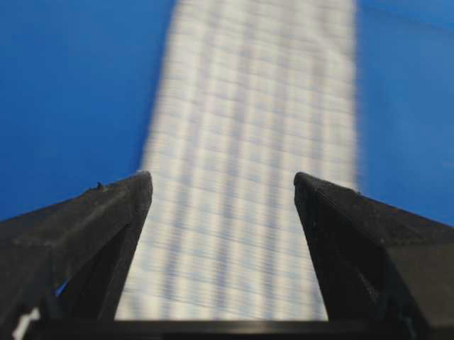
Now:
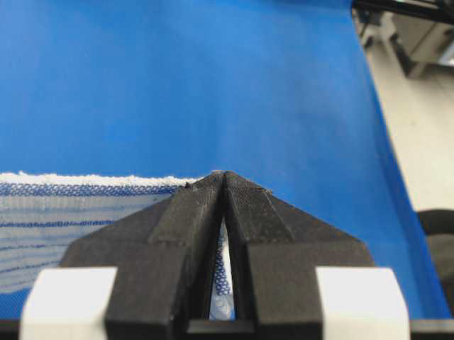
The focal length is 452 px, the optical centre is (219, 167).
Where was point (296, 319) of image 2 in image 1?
on the gripper
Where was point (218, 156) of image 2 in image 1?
out of view
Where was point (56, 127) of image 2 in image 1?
out of view
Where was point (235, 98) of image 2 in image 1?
out of view
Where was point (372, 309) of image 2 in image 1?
moved
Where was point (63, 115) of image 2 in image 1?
out of view
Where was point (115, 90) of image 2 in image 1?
out of view
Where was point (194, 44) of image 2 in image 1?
out of view
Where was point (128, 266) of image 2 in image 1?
on the gripper
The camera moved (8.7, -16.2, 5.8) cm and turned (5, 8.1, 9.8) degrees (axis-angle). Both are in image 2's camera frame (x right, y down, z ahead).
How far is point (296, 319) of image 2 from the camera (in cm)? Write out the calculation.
Same point in image 1: it moves with the camera, so can't triangulate
Depth ≈ 7.7 cm
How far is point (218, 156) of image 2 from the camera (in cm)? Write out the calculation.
Same point in image 1: out of view, so can't triangulate
Depth ≈ 37.9 cm
